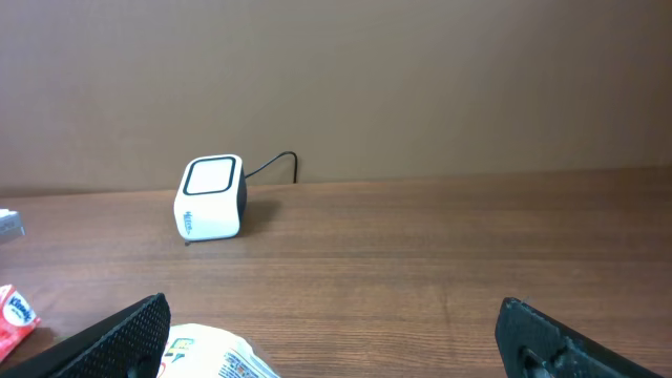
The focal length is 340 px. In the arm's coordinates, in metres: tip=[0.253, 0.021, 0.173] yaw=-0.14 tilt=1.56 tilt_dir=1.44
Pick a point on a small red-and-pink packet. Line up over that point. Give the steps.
Small red-and-pink packet: at (19, 320)
Where the gripper would land: below the picture
Error right in the picture ~ -0.333 m
Error up in the picture ~ 0.177 m
Picture right, in the arm's axes = (cos(yaw), sin(yaw)) = (cos(-0.14), sin(-0.14)) = (0.990, -0.140)
Picture up, in the arm's axes = (-sin(yaw), cos(yaw)) = (0.140, 0.990)
Move = error right * picture right + error up * picture up = -0.333 * (0.990, -0.140) + 0.177 * (0.140, 0.990) = (-0.305, 0.222) m
New position = tip + move = (0.253, 0.021) + (-0.305, 0.222) = (-0.052, 0.243) m
Distance to move = sqrt((-0.305)**2 + 0.222**2) = 0.377 m
Lined up before moving (within 0.02 m)? 0.377 >= 0.02, so no
